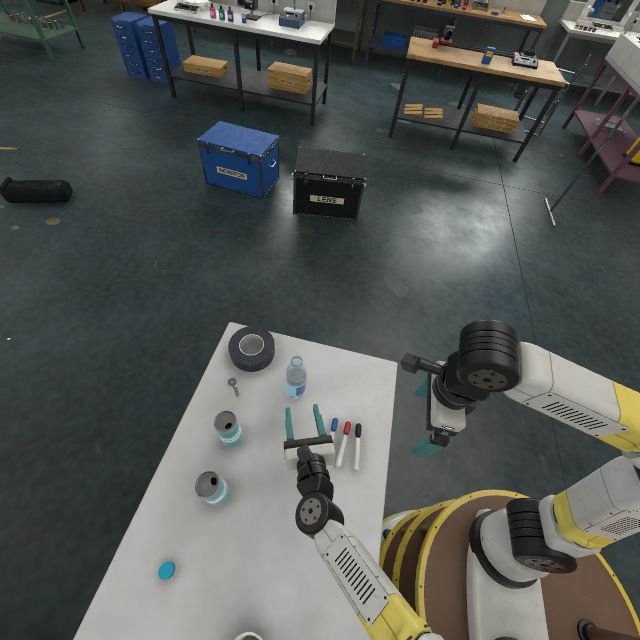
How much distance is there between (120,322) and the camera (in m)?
2.233

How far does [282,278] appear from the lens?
8.544 feet

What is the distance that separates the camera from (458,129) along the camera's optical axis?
12.974 feet

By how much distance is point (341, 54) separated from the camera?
597.8 cm

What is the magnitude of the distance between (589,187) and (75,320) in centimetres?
549.3

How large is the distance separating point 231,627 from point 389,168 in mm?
4037

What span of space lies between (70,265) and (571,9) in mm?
7989

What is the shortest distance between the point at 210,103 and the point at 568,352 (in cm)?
498.4

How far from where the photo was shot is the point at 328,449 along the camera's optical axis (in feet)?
2.332

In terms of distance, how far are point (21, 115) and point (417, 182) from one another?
182.27 inches

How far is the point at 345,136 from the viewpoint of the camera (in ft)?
13.502

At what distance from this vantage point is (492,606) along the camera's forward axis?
2.553 ft

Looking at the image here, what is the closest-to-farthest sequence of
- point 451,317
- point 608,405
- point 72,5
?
point 608,405, point 451,317, point 72,5

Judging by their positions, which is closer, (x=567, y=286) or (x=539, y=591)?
(x=539, y=591)

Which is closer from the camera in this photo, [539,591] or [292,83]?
[539,591]

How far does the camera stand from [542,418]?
2.095 metres

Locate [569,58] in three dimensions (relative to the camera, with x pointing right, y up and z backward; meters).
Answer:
(4.412, 4.624, -5.673)

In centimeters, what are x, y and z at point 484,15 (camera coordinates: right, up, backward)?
(254.9, 471.9, -497.2)

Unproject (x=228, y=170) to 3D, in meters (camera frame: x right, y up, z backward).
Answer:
(-0.869, 1.421, -3.049)

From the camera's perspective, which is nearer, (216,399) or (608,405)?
(608,405)

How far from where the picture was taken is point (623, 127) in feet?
14.623

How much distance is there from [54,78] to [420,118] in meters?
4.923

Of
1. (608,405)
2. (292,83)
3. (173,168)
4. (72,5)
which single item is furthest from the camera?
(72,5)
